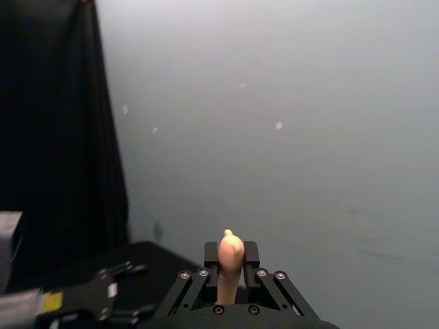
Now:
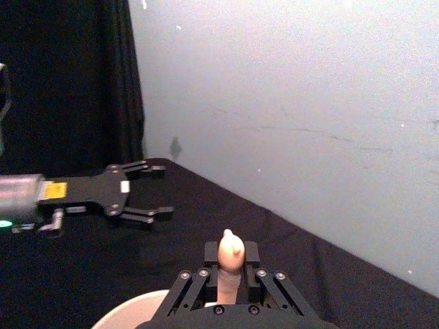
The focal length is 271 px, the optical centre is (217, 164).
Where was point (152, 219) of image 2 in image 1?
[137, 318]
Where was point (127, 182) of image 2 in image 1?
[114, 285]
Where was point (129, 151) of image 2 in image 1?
[114, 236]
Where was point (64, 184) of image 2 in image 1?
[60, 295]
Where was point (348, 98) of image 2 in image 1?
[291, 193]
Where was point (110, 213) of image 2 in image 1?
[100, 318]
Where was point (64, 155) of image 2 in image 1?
[51, 248]
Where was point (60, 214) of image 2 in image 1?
[56, 324]
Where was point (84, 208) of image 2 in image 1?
[76, 315]
